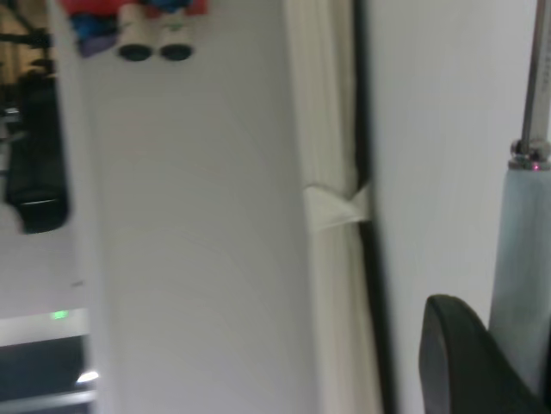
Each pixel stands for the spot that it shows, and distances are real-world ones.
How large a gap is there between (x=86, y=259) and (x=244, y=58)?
702mm

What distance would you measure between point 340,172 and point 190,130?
466mm

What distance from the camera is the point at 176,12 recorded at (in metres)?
1.401

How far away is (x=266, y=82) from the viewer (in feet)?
4.853

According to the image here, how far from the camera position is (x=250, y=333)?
4.830 ft

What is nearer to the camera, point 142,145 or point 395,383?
point 395,383

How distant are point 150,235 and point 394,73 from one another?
2.582ft

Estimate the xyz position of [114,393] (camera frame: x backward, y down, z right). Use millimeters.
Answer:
(-1445, 490, -451)

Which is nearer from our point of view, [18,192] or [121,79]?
[121,79]

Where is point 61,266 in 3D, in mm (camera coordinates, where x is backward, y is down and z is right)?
(-2290, 227, -946)

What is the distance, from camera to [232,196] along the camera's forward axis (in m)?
1.472

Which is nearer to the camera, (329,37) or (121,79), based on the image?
(329,37)

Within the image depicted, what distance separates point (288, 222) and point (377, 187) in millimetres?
330

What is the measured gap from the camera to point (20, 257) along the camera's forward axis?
89.74 inches

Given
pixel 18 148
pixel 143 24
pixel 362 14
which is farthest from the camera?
pixel 18 148

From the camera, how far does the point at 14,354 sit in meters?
2.272

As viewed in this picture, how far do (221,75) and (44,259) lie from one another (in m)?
1.314

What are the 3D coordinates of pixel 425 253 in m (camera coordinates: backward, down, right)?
(-0.996, 0.075, 0.272)

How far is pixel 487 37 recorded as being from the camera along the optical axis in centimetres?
70.6

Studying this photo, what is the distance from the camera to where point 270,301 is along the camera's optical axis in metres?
1.477

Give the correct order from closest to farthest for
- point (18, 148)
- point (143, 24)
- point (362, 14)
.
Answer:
point (362, 14) < point (143, 24) < point (18, 148)

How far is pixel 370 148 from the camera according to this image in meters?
1.256

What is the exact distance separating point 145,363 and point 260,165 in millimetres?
630
